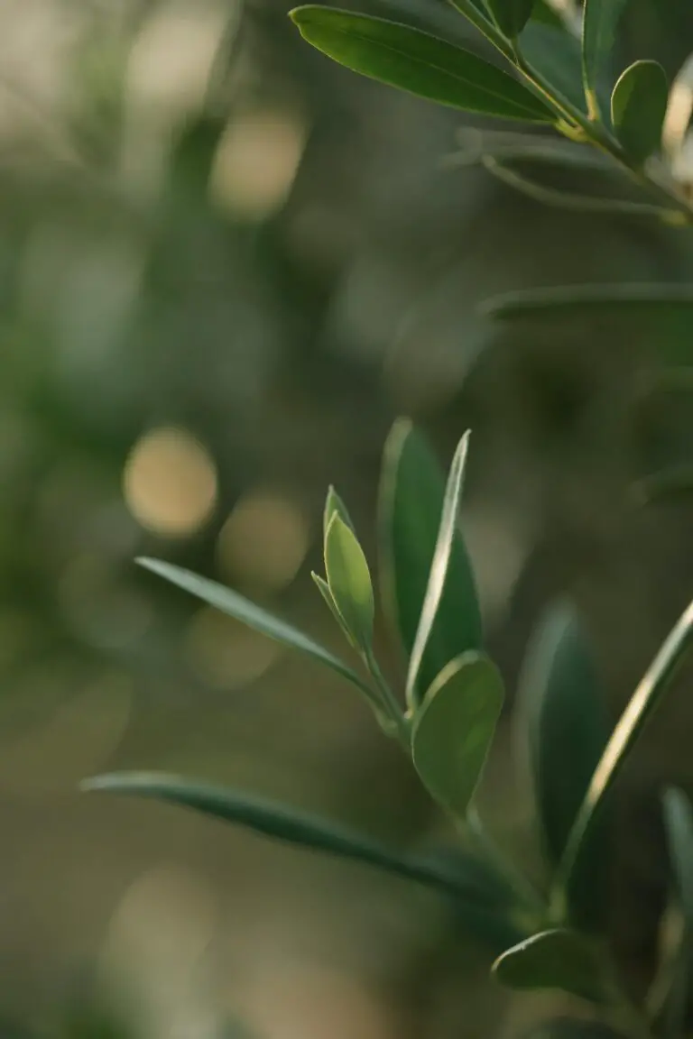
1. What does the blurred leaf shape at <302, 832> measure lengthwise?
Best guess, 52 mm.
